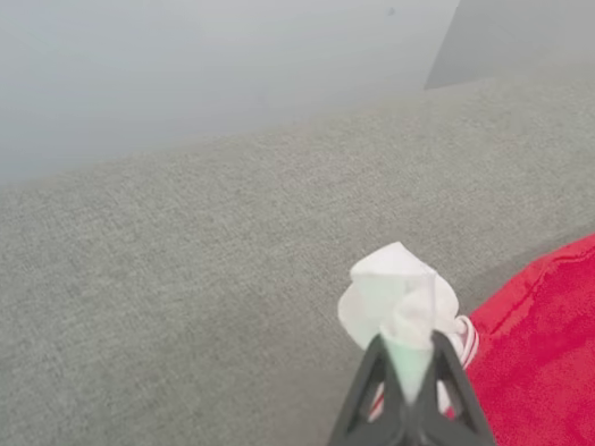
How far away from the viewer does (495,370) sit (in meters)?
0.253

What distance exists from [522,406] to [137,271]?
196 mm

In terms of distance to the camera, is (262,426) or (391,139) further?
(391,139)

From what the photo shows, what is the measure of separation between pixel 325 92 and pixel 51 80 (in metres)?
0.261

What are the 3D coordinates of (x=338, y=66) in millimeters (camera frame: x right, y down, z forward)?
(46, -161, 602)

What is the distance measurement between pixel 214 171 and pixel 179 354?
123 mm

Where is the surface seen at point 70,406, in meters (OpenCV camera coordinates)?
(-0.087, 0.072, 0.231)

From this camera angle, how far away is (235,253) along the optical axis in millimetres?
299

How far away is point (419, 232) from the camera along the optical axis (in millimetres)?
321

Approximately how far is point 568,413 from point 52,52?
0.418 metres

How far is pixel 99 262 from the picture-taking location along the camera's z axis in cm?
28.4

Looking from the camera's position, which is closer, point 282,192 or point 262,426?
point 262,426

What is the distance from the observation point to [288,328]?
0.271 m

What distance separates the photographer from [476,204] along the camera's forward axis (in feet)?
1.039

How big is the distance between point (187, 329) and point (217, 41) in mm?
317

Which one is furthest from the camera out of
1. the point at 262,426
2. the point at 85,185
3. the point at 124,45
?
the point at 124,45

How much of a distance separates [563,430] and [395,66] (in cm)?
48.9

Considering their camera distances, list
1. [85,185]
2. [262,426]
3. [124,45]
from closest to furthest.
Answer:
[262,426] < [85,185] < [124,45]

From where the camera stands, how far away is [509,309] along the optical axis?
26.3cm

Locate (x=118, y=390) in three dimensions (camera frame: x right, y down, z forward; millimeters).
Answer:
(-71, 69, 238)

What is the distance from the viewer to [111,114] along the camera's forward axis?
50.5 cm

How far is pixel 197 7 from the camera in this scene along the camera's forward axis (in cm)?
47.9
